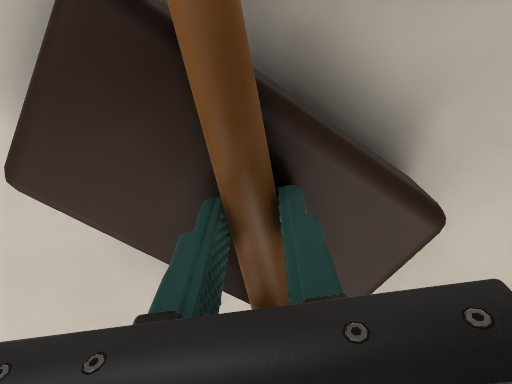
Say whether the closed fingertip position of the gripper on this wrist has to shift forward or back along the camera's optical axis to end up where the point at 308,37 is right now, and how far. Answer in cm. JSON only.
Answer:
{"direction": "forward", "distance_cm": 2.6}

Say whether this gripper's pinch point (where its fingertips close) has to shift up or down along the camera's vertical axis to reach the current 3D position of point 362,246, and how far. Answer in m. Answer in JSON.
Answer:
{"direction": "down", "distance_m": 0.022}

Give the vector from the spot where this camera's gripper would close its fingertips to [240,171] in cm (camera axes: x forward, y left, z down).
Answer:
(-2.9, 0.5, -1.7)

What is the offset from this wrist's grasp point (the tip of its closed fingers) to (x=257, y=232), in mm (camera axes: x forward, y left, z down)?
(-15, -2, 10)

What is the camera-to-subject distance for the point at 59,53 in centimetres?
12.9

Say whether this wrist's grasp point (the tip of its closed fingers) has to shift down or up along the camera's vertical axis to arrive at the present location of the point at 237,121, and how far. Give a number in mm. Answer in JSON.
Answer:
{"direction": "up", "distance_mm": 35}

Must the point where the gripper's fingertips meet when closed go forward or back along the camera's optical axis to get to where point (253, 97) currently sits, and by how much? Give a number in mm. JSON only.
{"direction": "back", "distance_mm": 35}

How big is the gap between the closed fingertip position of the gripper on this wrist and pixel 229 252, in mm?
36

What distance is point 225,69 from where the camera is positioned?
0.354ft

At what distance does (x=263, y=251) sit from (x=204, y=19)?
96 millimetres

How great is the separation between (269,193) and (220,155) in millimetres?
28

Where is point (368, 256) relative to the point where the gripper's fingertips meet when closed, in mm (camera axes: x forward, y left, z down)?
(21, -65, 28)

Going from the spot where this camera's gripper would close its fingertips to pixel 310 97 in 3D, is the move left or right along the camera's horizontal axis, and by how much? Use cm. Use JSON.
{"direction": "right", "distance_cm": 3.5}

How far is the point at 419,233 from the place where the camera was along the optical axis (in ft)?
0.55

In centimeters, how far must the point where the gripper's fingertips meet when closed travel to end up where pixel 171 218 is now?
4.6

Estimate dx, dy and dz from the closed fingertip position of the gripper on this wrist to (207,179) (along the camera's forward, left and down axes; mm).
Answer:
(2, 23, -15)

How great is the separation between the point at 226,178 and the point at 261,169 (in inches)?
0.59

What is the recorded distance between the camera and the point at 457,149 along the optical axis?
0.681 feet

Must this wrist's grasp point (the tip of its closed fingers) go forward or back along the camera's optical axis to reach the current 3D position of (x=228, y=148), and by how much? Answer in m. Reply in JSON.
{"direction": "back", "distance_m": 0.032}

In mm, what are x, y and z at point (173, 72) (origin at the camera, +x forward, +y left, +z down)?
(132, 35, -51)
